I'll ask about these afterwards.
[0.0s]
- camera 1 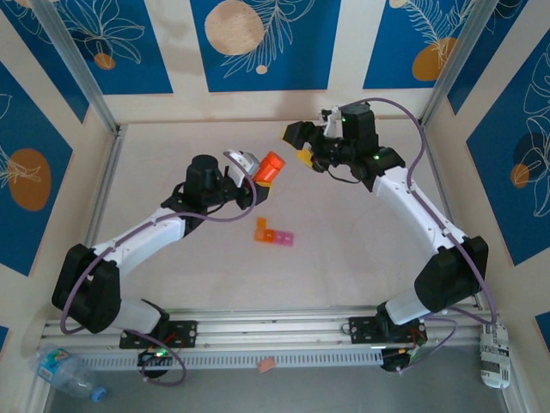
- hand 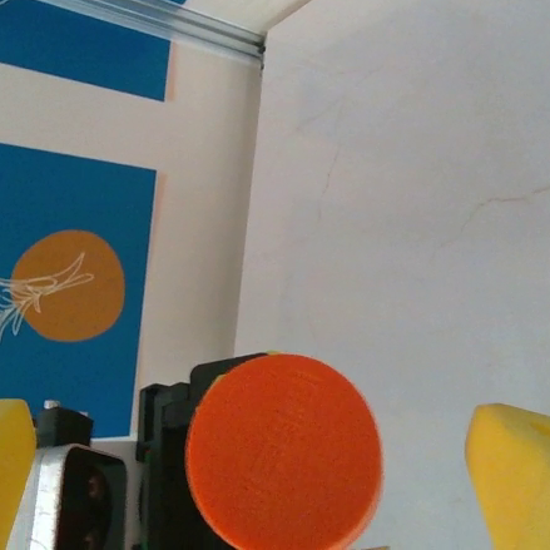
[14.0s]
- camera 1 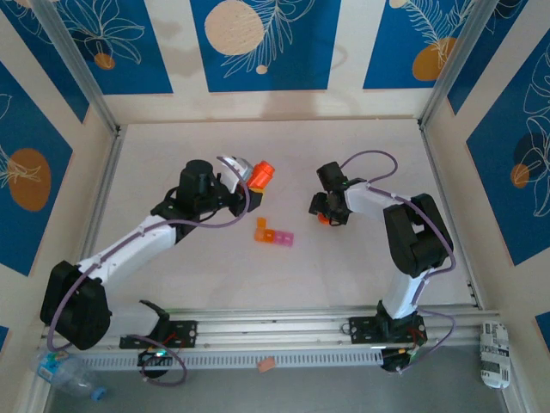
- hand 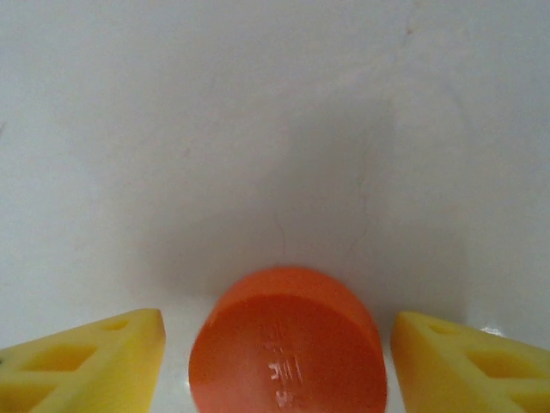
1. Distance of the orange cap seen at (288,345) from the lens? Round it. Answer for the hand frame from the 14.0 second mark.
8 cm
